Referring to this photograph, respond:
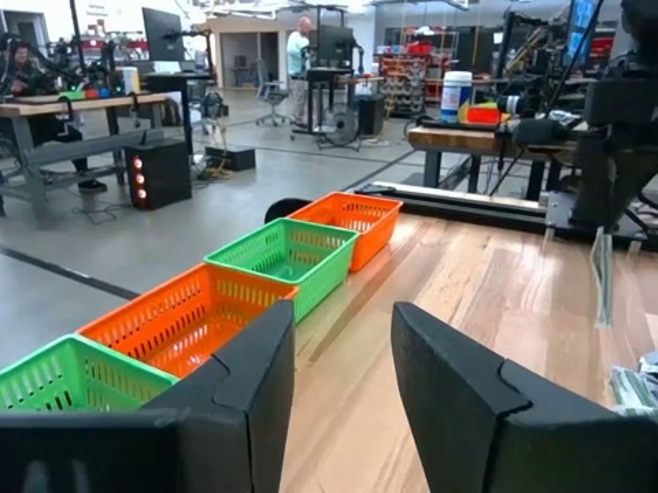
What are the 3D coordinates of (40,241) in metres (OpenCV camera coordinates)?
(-1.842, -0.031, 2.737)

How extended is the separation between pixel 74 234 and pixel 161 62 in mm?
1561

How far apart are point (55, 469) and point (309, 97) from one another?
18.308 feet

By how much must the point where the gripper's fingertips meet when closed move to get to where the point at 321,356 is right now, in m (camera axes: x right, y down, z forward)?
(-0.013, 0.078, 0.285)

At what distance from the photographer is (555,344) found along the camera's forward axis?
16.51 inches

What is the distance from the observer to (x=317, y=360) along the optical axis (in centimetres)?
38.8

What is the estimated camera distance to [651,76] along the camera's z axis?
357 millimetres

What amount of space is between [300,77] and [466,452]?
18.124 feet

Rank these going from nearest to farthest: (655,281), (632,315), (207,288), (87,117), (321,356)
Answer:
(321,356), (207,288), (632,315), (655,281), (87,117)

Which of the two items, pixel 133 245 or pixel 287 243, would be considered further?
pixel 133 245

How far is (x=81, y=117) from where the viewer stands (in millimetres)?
3391

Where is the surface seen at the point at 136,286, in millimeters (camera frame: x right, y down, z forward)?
(-983, 206, 2217)

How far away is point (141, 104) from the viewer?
3372mm

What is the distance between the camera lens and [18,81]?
2.827m

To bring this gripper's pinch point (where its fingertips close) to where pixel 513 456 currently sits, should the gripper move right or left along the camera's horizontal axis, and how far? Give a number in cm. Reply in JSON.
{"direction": "right", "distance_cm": 1.9}

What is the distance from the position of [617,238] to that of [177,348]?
1.969 ft

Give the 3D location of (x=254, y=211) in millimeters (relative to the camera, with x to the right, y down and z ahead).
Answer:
(-565, -262, 3324)

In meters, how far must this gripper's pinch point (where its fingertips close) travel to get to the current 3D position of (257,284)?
0.308

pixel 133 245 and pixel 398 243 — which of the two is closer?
pixel 398 243

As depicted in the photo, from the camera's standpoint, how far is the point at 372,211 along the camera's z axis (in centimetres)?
65.3

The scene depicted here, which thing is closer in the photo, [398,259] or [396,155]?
[398,259]

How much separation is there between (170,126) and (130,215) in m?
1.131

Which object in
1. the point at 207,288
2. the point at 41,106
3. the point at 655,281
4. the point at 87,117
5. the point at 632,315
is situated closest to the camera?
the point at 207,288

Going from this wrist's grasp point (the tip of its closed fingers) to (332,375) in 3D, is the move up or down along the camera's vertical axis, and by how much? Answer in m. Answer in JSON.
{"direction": "down", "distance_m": 0.088}

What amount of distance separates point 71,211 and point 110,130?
687 millimetres

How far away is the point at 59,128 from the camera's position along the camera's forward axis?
3025 millimetres

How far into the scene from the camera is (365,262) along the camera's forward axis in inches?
22.47
